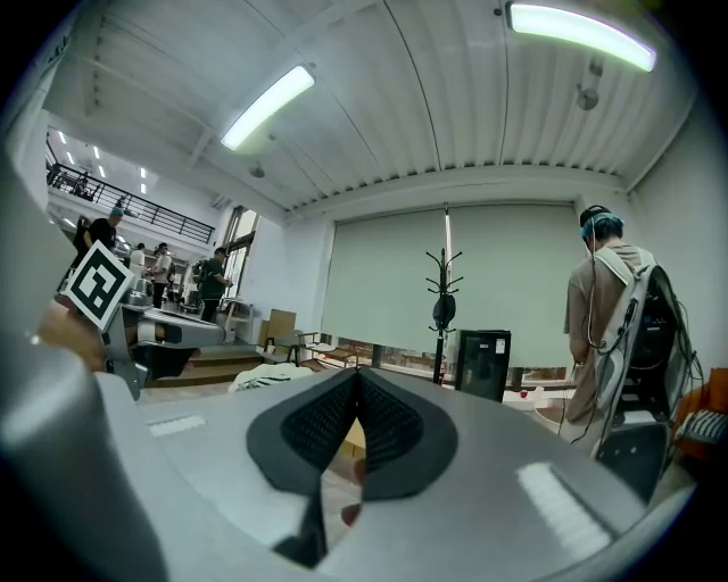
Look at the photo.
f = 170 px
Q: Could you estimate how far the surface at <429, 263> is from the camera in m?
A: 1.85
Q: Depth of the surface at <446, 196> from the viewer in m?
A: 1.79
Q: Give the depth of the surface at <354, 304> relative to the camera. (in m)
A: 2.19
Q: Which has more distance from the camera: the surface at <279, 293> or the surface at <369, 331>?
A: surface at <279, 293>
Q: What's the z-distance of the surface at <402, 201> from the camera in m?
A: 2.05
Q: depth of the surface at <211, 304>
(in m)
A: 2.31
